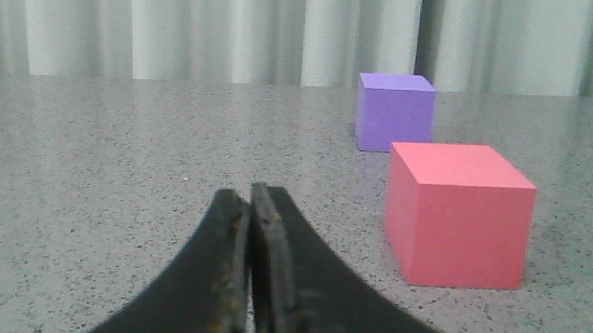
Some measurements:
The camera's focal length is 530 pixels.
(1) Is the red-pink cube at (459,202) small enough across to fit a 4.3 centimeters opening?
Solution: No.
(2) please estimate depth for the purple cube at (394,102)
No need to be exact.
Solution: 47 centimeters.
